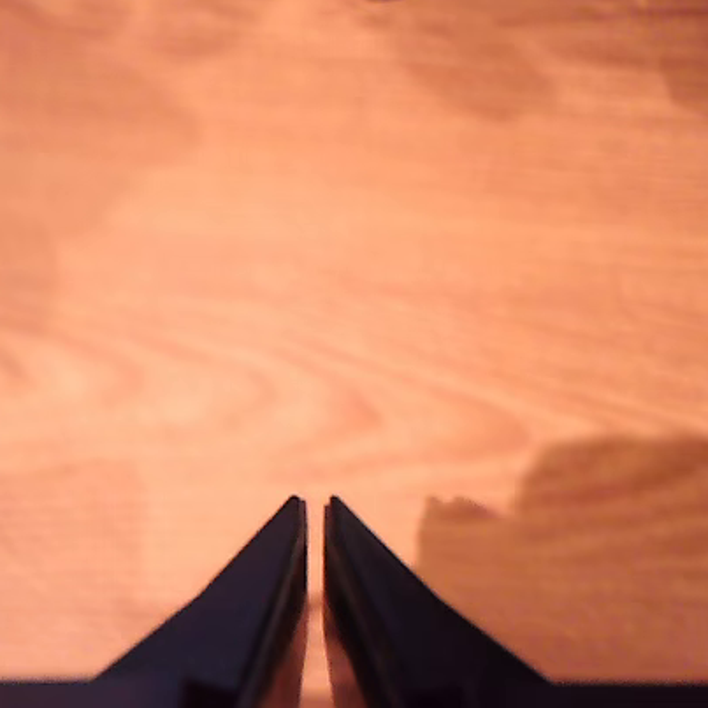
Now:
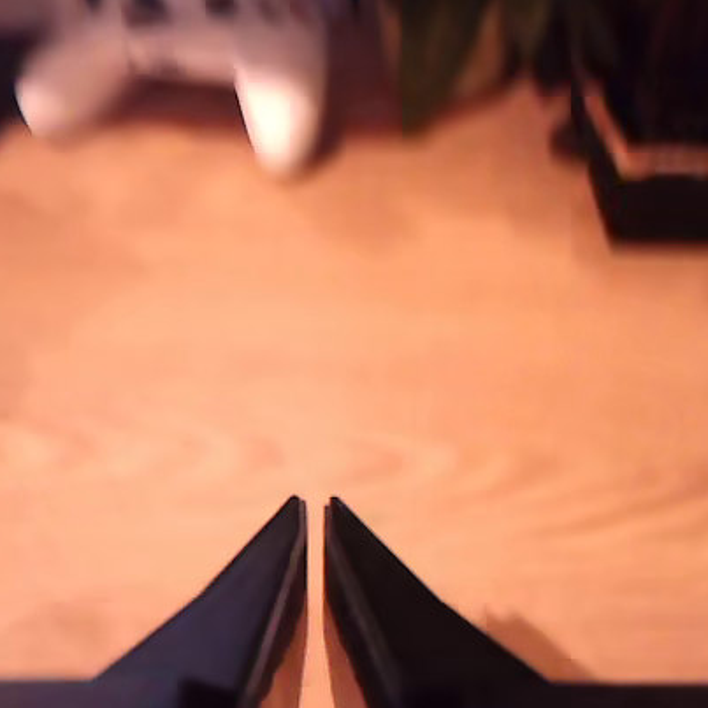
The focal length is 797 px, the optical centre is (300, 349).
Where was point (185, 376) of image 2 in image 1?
[250, 288]
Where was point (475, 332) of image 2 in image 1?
[617, 250]
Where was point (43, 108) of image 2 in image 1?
out of view
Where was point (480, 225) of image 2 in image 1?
[630, 84]
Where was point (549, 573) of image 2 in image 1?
[694, 593]
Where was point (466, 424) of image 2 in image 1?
[601, 382]
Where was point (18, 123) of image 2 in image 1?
out of view
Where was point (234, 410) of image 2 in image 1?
[312, 340]
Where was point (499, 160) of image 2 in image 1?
out of view
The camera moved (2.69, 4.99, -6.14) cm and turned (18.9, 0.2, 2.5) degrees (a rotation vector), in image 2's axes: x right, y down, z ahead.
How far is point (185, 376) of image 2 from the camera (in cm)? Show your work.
Same point in image 1: (250, 288)
Lens distortion: small
Corrected for the turn = (250, 288) rotated by (-18.9, -0.2, -2.5) degrees = (249, 558)
Disparity in y = 558 - 376 = 182 px
Pixels from centre = 558 - 349 = 209 px
Depth = (focal length × move down - pixels from centre × move ahead) / disparity = (797 × 4.99 - 209 × (-6.14)) / 182 = (3977.03 - (-1283.26)) / 182 = 5260.29 / 182 = 28.9 cm
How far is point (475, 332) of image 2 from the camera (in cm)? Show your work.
Same point in image 1: (617, 250)
Lens distortion: small
Corrected for the turn = (617, 250) rotated by (-18.9, -0.2, -2.5) degrees = (618, 502)
Disparity in y = 502 - 332 = 170 px
Pixels from centre = 502 - 349 = 153 px
Depth = (focal length × move down - pixels from centre × move ahead) / disparity = (797 × 4.99 - 153 × (-6.14)) / 170 = (3977.03 - (-939.42)) / 170 = 4916.45 / 170 = 28.9 cm
